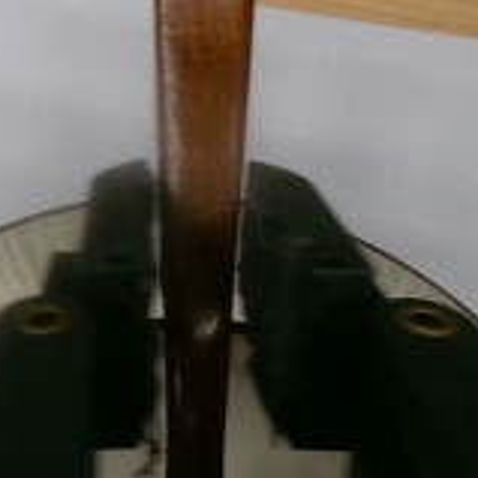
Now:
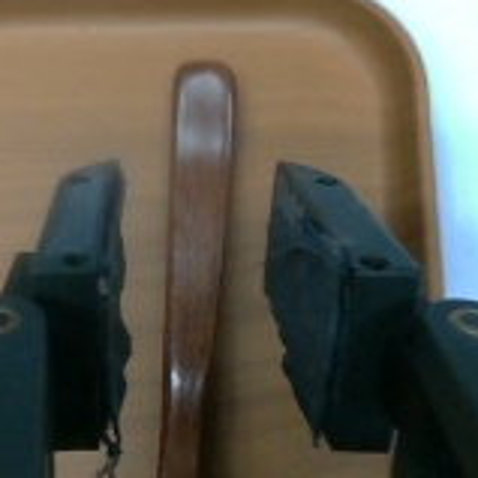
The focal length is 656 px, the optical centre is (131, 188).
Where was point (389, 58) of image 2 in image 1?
out of view
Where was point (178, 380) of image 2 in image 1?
moved
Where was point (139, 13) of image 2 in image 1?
out of view
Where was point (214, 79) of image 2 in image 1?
out of view
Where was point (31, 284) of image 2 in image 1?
on the gripper
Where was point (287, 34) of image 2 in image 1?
out of view
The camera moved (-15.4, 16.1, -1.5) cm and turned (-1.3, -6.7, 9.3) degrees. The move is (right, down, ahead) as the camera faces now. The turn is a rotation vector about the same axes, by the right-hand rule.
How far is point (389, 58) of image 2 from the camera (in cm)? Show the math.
Match in image 1: out of view, so can't triangulate
Depth ≈ 16.0 cm
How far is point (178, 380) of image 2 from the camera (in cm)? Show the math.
Match in image 1: it moved, so can't triangulate
Depth ≈ 13.9 cm
